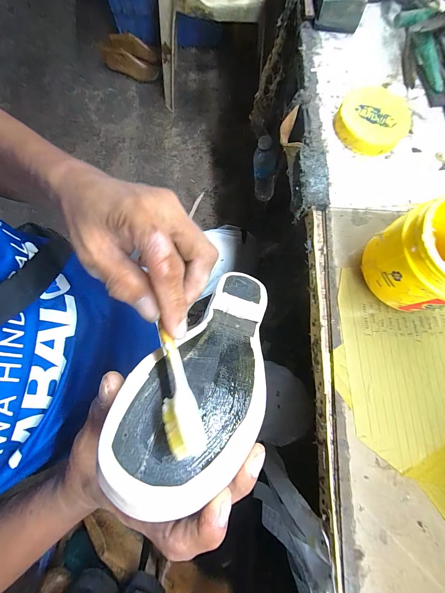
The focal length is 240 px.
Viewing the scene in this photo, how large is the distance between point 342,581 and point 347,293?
0.874ft

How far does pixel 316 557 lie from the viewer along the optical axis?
0.238 meters

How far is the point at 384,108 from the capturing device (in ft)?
1.023

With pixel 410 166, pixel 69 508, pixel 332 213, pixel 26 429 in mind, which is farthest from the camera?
pixel 410 166

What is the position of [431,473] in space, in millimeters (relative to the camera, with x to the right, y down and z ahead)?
(204, 173, 238)

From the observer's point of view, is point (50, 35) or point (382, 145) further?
point (50, 35)

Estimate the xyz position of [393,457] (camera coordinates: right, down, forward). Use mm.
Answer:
(169, 160, 242)

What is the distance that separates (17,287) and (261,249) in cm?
89.8

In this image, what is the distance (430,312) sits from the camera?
10.67 inches

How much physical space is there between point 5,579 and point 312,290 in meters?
0.404

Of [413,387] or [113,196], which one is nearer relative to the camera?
[113,196]

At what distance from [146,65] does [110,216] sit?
161.3 centimetres

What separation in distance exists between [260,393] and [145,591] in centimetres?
61.4

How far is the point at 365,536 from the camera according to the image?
226mm

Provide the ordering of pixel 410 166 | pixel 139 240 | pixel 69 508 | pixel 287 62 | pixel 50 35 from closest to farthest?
pixel 139 240 < pixel 69 508 < pixel 410 166 < pixel 287 62 < pixel 50 35

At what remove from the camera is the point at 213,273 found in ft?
1.777

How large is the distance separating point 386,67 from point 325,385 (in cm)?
45.3

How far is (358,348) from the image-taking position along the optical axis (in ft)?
0.859

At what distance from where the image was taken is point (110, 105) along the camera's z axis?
1259 mm

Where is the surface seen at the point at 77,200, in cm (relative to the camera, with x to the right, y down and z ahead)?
(-10.0, -6.6, 16.8)

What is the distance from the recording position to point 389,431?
248 mm

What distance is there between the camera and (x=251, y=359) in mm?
207

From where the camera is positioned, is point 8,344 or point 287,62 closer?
point 8,344
